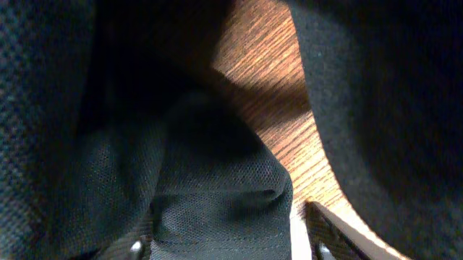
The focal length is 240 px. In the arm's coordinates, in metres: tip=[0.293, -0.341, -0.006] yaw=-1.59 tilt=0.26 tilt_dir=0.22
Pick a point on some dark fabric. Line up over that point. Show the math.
Dark fabric: pixel (119, 146)
Going straight down, the gripper lands at: (230, 208)
Gap right in the picture ≈ -0.036 m
Gap up in the picture ≈ 0.031 m
Picture right, in the arm's axes = (cos(yaw), sin(yaw)) = (cos(-1.59), sin(-1.59)) = (-0.019, -1.000)
Picture up, in the arm's axes = (-sin(yaw), cos(yaw)) = (1.000, -0.019)
Move = gap right · picture right + gap up · picture up = -0.036 · (-0.019, -1.000) + 0.031 · (1.000, -0.019) = (0.032, 0.035) m
New position = tip + move = (0.293, -0.341) + (0.032, 0.035) = (0.325, -0.306) m
Distance to move = √(0.032² + 0.035²) = 0.047 m
Lined up to begin with (within 0.02 m)? 0.047 ≥ 0.02, so no
